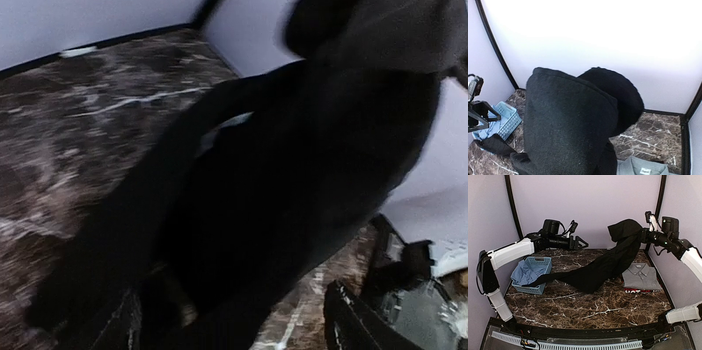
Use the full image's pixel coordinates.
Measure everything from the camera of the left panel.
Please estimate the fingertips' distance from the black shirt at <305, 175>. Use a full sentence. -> The straight-line distance between the gripper tips and the black shirt at <305, 175> is 173 mm.
